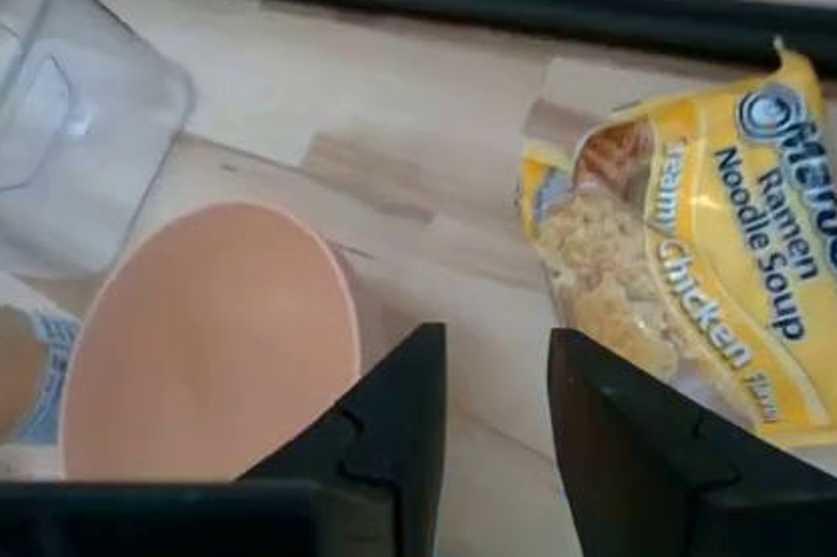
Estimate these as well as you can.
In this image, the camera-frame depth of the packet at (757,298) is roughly 7.9 in.
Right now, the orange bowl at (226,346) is 9.3 in from the gripper tips.
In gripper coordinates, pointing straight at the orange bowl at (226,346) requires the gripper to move down.
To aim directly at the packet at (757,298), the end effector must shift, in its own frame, down.
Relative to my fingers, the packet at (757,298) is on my right.
